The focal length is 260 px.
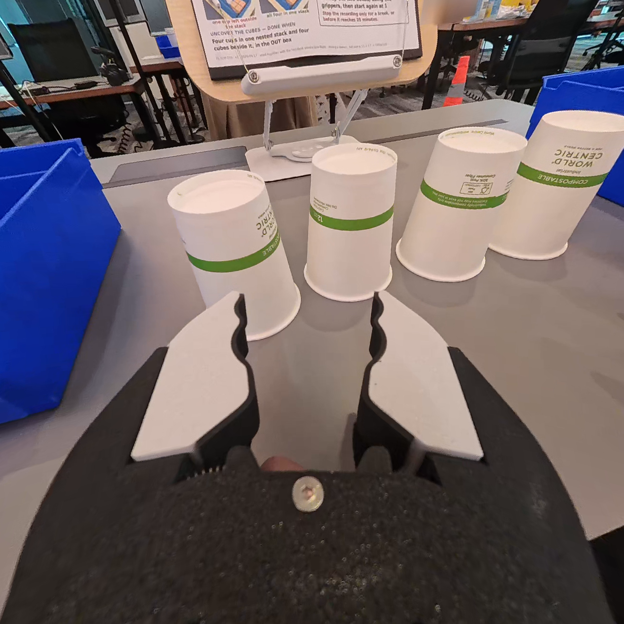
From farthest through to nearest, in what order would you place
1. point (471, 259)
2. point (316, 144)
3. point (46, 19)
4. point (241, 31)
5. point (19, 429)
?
point (46, 19) > point (316, 144) > point (241, 31) > point (471, 259) > point (19, 429)

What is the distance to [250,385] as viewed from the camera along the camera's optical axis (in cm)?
7.5

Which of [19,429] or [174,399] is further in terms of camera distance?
[19,429]

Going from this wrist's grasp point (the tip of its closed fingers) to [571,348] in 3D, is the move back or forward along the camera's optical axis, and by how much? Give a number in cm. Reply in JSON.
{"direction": "forward", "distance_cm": 5.7}

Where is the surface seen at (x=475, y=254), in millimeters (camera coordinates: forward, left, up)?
(241, -151, 53)

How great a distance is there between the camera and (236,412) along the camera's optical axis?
68mm

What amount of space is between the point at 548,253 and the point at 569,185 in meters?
0.07

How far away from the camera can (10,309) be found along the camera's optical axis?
165 millimetres

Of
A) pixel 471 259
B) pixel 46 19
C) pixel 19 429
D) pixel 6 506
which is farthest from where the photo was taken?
pixel 46 19

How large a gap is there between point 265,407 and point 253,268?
9.8 centimetres

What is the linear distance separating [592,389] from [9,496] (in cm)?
37.9

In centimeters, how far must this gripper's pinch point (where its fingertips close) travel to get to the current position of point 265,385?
8.9

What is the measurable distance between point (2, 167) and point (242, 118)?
4.995 feet

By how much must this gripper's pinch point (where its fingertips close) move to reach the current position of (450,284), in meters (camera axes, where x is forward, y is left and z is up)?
(0.109, -0.135, 0.017)

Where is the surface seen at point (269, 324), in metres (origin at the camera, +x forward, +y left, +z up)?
(0.221, 0.036, -0.011)

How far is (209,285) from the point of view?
189mm

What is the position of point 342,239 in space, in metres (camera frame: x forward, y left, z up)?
(0.206, -0.024, 0.057)

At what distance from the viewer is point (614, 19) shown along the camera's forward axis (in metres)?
2.08

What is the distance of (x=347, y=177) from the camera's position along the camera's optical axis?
0.17 m

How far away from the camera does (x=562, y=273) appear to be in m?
0.25

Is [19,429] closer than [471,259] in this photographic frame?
Yes

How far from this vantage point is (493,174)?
0.19 meters

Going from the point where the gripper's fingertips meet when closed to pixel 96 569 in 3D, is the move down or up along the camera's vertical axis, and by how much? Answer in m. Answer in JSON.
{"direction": "down", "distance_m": 0.049}

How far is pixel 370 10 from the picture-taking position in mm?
333

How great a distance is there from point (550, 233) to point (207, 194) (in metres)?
0.30

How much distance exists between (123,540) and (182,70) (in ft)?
8.13

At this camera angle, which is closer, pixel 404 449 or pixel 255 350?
pixel 404 449
